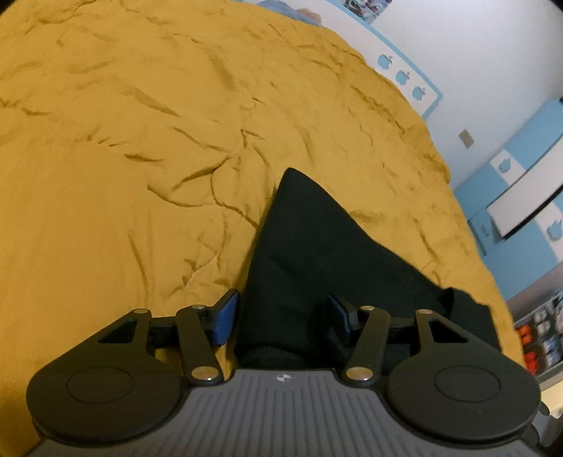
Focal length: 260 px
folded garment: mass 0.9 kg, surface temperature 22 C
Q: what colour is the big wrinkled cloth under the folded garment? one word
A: Yellow
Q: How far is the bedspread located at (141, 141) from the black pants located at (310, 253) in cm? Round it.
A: 15
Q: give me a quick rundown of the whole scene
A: A folded black garment is lying on a large wrinkled yellow cloth that looks like a bed cover. A dark gripper is at the bottom edge, right up against the garment. Light blue and white furniture is visible in the background on the right.
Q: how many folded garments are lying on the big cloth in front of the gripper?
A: There is one folded garment.
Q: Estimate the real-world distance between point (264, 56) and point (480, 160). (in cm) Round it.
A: 214
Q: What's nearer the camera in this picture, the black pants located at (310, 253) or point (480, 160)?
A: black pants located at (310, 253)
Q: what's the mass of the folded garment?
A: The folded garment's mass is 0.9 kg.
